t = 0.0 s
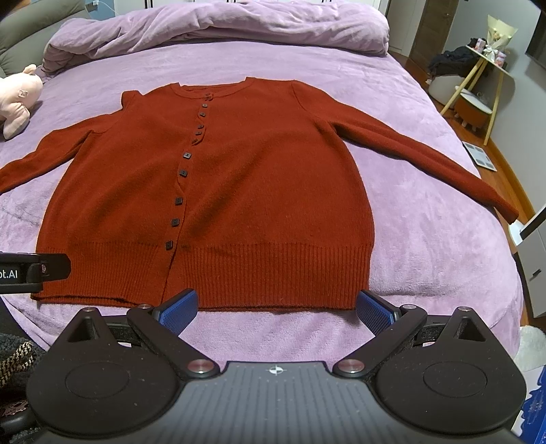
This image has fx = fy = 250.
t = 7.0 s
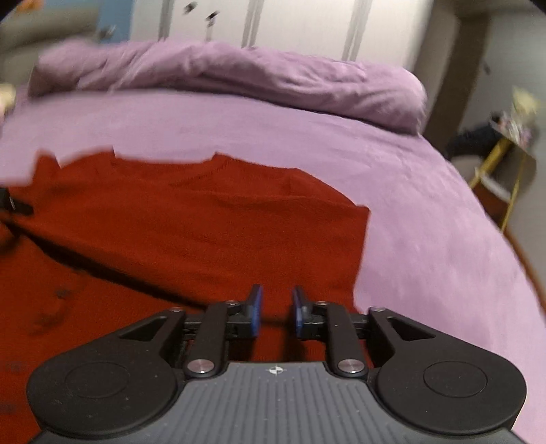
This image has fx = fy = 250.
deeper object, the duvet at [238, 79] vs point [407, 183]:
the duvet at [238, 79]
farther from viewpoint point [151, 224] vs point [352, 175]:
point [352, 175]
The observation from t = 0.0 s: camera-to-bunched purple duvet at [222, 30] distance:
73.1 cm
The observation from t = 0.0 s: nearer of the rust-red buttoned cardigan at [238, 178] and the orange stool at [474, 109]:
the rust-red buttoned cardigan
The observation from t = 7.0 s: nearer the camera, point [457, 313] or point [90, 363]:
point [90, 363]
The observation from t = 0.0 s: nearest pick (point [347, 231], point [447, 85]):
point [347, 231]
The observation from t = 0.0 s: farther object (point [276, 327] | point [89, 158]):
point [89, 158]
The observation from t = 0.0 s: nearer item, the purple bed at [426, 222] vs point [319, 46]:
the purple bed at [426, 222]
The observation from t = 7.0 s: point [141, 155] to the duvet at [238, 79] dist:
46.1 cm
